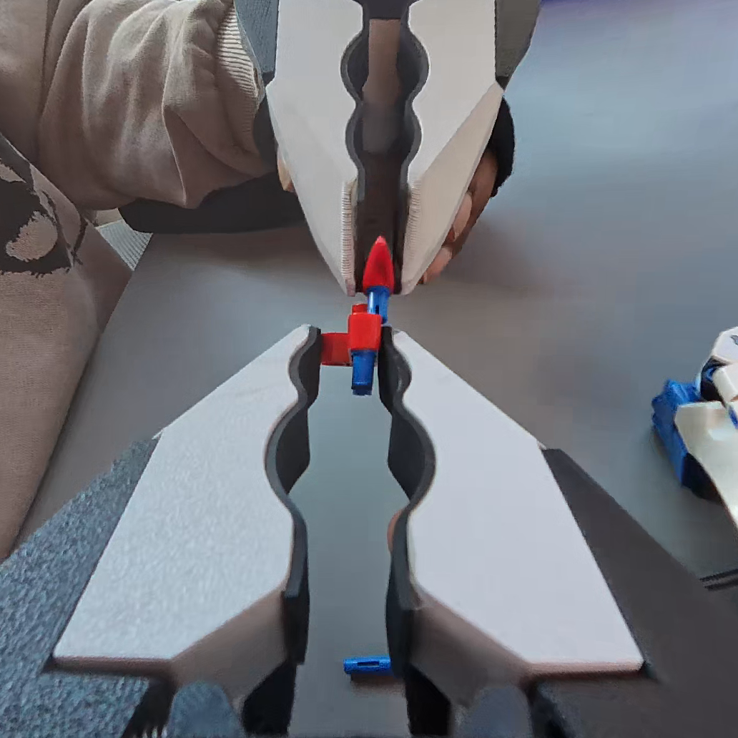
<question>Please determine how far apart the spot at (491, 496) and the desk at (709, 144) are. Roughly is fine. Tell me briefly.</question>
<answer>My estimate is 9 inches.</answer>
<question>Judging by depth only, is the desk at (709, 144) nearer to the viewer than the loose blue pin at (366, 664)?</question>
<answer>nope</answer>
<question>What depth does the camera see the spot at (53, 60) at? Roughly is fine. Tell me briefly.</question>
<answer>Roughly 13 inches from the viewpoint.</answer>
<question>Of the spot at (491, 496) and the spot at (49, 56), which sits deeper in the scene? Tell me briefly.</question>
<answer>It would be the spot at (49, 56).</answer>
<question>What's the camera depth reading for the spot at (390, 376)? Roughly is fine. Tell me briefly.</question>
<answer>Around 5 inches.</answer>
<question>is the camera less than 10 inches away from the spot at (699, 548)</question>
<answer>yep</answer>
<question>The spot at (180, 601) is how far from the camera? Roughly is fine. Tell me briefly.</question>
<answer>I'd say 3 inches.</answer>
